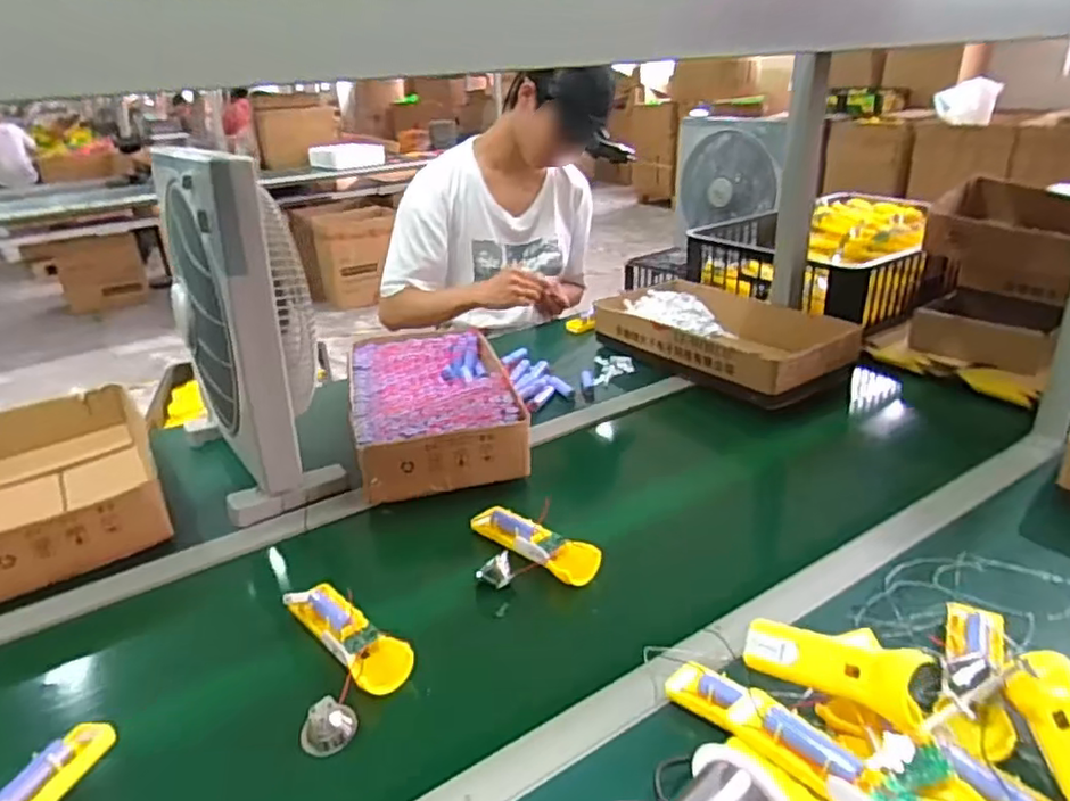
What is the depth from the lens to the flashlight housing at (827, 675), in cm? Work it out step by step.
Edge pixels: (744, 640), (925, 715)
Real span across the line of sight ≈ 15.3 cm
Apparent span = √((925 − 744)² + (715 − 640)²) = 196 px
Focal length ≈ 720 px
Depth = focal length × real span / apparent span = 720 × 15.3 / 196 = 56.2 cm
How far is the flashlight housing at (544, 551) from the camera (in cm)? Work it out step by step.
Edge pixels: (470, 520), (597, 572)
Real span across the line of sight ≈ 15.3 cm
Apparent span = √((597 − 470)² + (572 − 520)²) = 137 px
Depth = focal length × real span / apparent span = 720 × 15.3 / 137 = 80.4 cm
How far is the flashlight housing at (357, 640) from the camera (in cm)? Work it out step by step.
Edge pixels: (285, 593), (405, 683)
Real span across the line of sight ≈ 14.4 cm
Apparent span = √((405 − 285)² + (683 − 593)²) = 150 px
Depth = focal length × real span / apparent span = 720 × 14.4 / 150 = 69.1 cm
